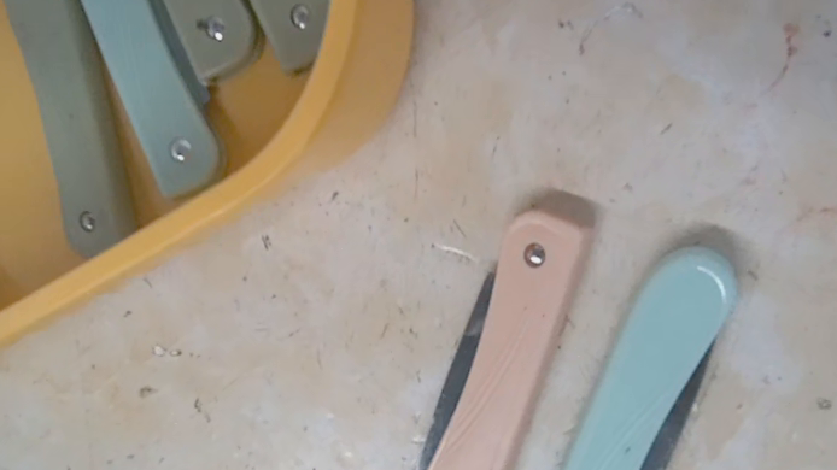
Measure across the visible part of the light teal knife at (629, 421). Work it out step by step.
Actual size ~ 2.4 cm
Edge pixels: (589, 404), (676, 441)
Apparent size = sqrt((676 - 589)**2 + (441 - 404)**2) = 95 px
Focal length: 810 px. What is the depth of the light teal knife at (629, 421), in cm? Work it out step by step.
Distance = focal length * actual size / apparent size = 810 * 2.4 / 95 = 20.5 cm
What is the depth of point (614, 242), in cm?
21.4
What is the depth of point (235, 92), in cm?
23.1
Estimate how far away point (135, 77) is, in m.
0.23
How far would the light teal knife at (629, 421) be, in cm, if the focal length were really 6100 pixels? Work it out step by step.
Distance = focal length * actual size / apparent size = 6100 * 2.4 / 95 = 154.1 cm
